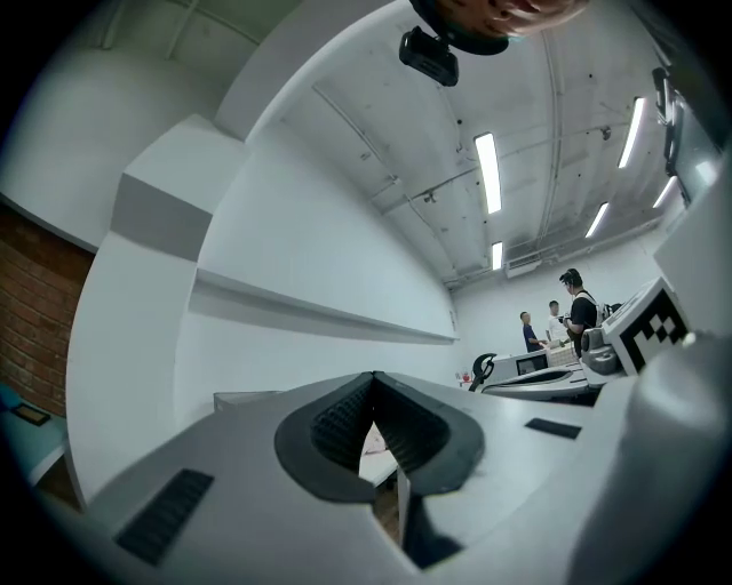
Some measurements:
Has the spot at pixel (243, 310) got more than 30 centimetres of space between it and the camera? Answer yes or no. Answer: yes
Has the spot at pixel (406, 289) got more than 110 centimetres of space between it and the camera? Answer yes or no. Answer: yes
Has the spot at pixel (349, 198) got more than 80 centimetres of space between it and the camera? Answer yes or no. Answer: yes
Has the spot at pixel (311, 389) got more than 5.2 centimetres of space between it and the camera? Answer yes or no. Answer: yes
